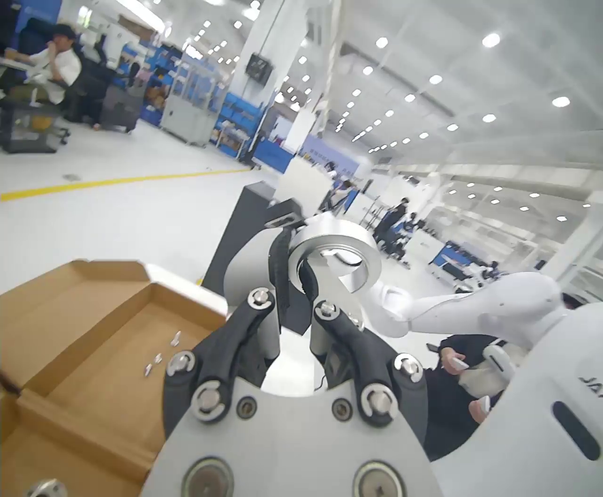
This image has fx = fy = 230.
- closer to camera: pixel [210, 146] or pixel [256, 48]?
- Pixel [256, 48]
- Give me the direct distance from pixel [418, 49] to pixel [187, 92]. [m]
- 5.22 m
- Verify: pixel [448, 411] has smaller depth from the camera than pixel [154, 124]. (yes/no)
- Yes
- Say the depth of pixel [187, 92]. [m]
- 4.88 m
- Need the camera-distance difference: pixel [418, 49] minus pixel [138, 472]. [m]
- 4.34 m
